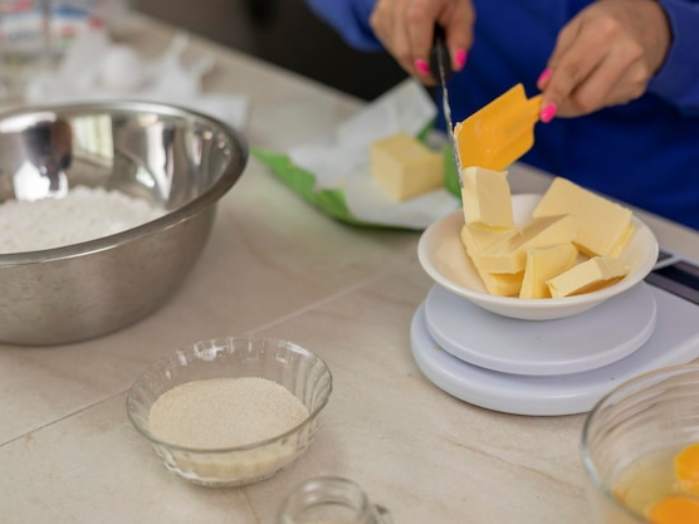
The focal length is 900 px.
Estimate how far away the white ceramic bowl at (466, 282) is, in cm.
76.2
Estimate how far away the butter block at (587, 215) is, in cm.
78.6
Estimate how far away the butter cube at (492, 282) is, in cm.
76.8
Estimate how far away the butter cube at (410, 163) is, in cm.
111.0
